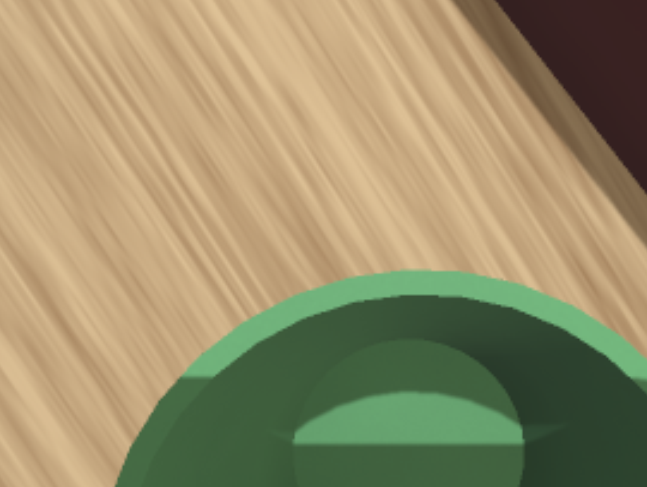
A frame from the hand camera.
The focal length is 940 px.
The camera is separated from the spot at [420, 178] by 20.4 cm.
In the real scene, the spot at [92, 409] and the spot at [123, 368] are separated by 1.1 cm, point to point.
The spot at [283, 418] has a depth from the camera of 18.5 cm.
